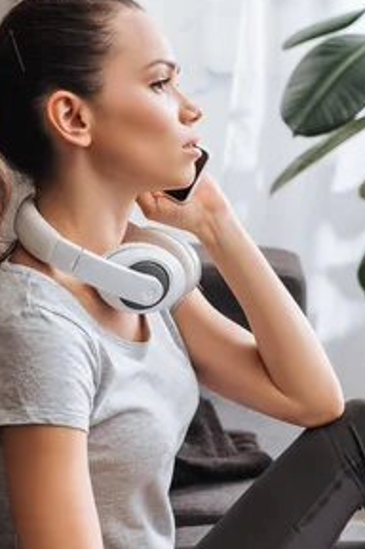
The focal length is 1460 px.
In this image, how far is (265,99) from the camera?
316 centimetres

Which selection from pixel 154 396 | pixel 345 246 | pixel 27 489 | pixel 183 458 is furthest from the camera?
pixel 345 246

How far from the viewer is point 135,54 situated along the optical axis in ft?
4.53

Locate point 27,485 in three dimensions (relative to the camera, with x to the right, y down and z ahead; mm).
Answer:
(-124, 169, 1172)

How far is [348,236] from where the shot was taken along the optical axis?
3.21 metres

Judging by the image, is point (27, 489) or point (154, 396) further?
point (154, 396)

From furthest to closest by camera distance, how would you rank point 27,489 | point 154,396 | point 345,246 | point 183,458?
point 345,246 → point 183,458 → point 154,396 → point 27,489

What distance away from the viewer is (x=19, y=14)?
1380 millimetres

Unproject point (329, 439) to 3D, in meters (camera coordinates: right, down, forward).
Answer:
(0.15, 0.17, 1.50)

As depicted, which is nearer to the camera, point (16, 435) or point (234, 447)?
point (16, 435)

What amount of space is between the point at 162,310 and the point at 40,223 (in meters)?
0.17

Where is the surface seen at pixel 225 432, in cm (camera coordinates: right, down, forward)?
(6, 23, 214)

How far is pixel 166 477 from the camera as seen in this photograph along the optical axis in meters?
1.41

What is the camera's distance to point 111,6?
1385 mm

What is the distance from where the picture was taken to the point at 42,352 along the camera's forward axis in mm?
1235

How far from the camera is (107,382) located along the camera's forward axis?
1318mm

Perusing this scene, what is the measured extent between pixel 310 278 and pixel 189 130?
1.85 metres

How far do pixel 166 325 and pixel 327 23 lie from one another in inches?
47.0

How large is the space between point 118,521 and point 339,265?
6.22 ft

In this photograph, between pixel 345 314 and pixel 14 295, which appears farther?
pixel 345 314

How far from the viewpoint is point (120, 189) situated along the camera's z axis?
4.60 ft

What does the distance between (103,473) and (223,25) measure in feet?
6.35

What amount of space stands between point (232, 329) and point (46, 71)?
41 cm
